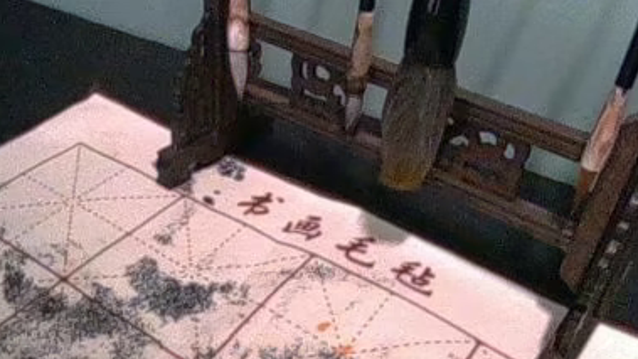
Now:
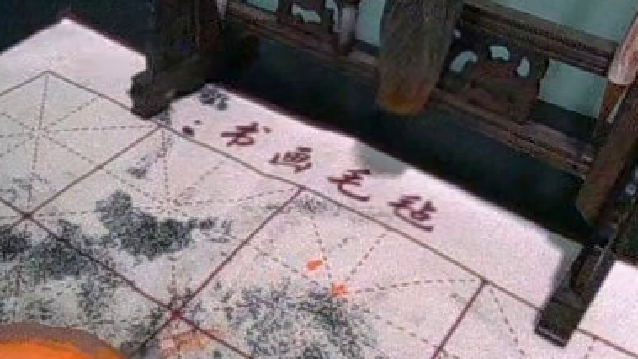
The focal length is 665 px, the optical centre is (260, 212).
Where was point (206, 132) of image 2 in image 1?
[224, 201]
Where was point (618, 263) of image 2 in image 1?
[602, 326]
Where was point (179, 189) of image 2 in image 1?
[200, 255]
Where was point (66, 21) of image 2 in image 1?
[96, 96]
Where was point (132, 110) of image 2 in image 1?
[157, 181]
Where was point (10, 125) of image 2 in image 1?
[47, 194]
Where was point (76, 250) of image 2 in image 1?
[108, 311]
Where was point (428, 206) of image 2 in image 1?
[427, 272]
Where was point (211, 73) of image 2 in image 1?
[229, 147]
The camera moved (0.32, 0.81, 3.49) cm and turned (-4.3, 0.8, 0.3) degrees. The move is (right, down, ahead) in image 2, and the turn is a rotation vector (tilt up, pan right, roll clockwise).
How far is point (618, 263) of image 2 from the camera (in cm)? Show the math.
Same point in image 1: (602, 326)
Lens distortion: small
Corrected for the turn = (602, 326) rotated by (4.3, -0.8, -0.3) degrees = (588, 273)
Shift in x = 588 - 618 = -30 px
Pixels from centre = 588 - 260 = 328 px
Depth = (focal length * move right - pixels from centre * move ahead) / shift = (665 * 0.32 - 328 * 3.49) / (-30) = (212.8 - 1144.72) / (-30) = -931.92 / (-30) = 31.1 cm
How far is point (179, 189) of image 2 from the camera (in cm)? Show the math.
Same point in image 1: (200, 255)
Lens distortion: small
Corrected for the turn = (200, 255) rotated by (4.3, -0.8, -0.3) degrees = (191, 205)
Shift in y = 205 - 189 = 16 px
Pixels from centre = 205 - 212 = -7 px
Depth = (focal length * move down - pixels from centre * move ahead) / shift = (665 * 0.81 - (-7) * 3.49) / 16 = (538.65 - (-24.43)) / 16 = 563.08 / 16 = 35.2 cm
